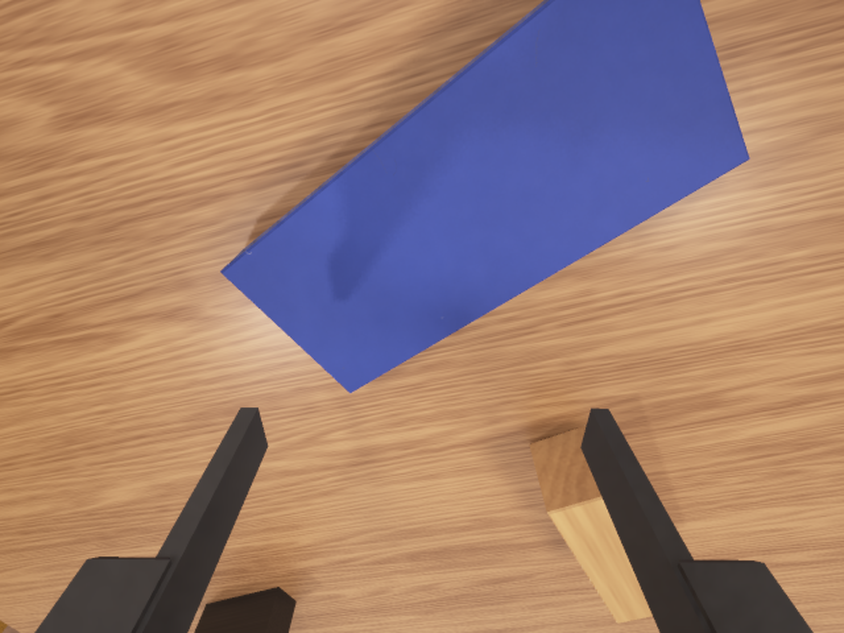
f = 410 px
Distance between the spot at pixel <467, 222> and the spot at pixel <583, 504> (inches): 5
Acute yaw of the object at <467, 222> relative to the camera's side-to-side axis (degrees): 36
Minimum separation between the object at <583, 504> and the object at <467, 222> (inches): 3
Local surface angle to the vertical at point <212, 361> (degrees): 90
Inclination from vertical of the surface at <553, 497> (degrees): 0
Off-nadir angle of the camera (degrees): 31
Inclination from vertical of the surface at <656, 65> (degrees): 90
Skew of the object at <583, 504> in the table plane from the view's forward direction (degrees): 30
